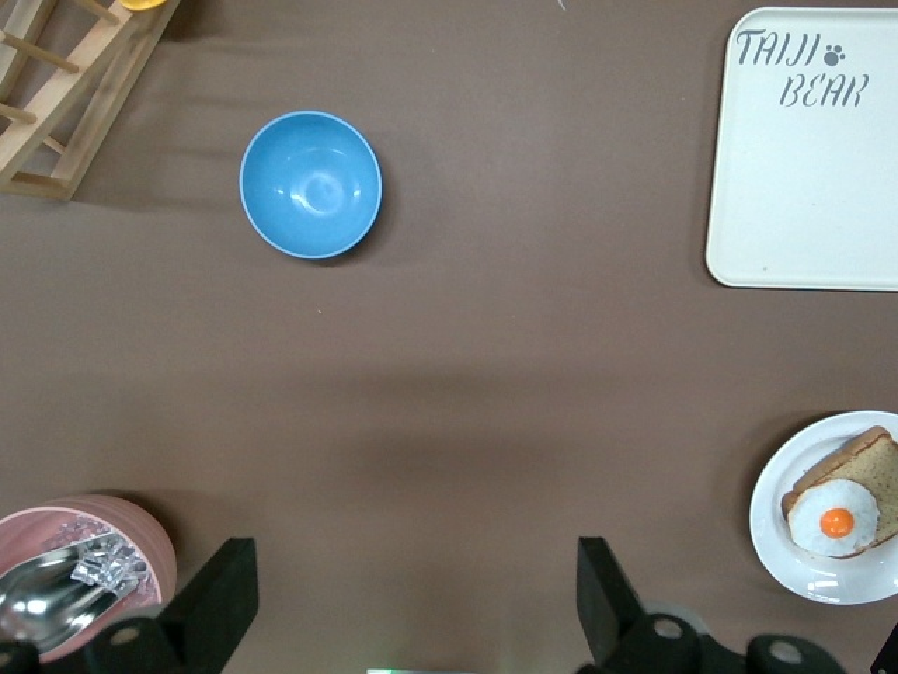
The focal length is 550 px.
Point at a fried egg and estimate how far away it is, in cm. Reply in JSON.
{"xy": [834, 518], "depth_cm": 57.2}
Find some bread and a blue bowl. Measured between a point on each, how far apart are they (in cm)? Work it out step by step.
Bread: at (867, 459), depth: about 55.8 cm
Blue bowl: at (310, 172), depth: about 54.3 cm
Difference across the image: about 64.2 cm
Depth difference = 55.8 - 54.3 = 1.5 cm
Distance = sqrt(difference across the image^2 + depth difference^2) = sqrt(64.2^2 + 1.5^2) = 64.2 cm
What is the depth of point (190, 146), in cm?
55.4
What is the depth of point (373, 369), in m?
0.589
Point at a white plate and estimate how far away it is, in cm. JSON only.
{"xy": [862, 579], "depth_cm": 58.9}
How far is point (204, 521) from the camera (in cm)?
62.2
